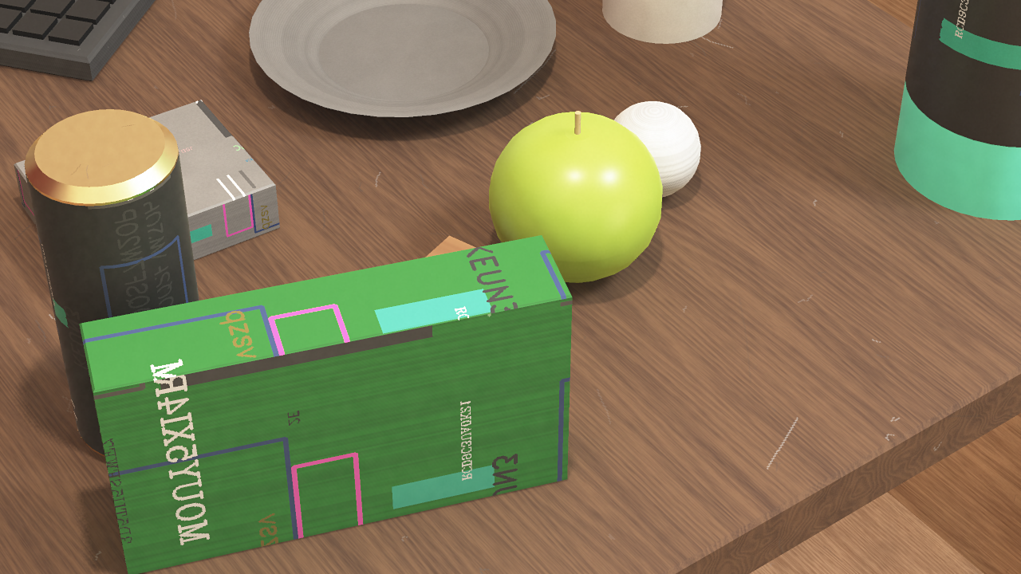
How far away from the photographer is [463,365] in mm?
694

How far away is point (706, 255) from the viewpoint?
33.45 inches

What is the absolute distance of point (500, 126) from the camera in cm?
92.0

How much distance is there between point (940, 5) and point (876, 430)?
18.6 centimetres

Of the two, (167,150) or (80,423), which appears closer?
(167,150)

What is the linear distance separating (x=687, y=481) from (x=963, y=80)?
0.22 metres

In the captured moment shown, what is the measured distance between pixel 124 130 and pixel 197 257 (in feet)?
0.52

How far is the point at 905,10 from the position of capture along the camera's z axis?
1470mm

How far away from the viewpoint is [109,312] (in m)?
0.70

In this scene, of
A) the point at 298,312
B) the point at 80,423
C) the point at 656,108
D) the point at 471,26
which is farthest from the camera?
the point at 471,26

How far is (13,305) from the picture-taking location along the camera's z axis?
825 mm

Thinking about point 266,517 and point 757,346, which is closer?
point 266,517

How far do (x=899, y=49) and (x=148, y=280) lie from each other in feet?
1.42

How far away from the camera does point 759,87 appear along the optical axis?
3.097ft

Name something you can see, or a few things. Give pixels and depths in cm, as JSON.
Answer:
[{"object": "can", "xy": [108, 230], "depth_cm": 67.6}]

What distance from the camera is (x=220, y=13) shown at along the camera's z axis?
99.2 centimetres

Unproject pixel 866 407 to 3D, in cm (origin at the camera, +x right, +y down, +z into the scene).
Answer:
(14.1, 4.8, 77.9)

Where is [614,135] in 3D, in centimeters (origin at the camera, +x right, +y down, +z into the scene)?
(4.3, -6.2, 80.6)
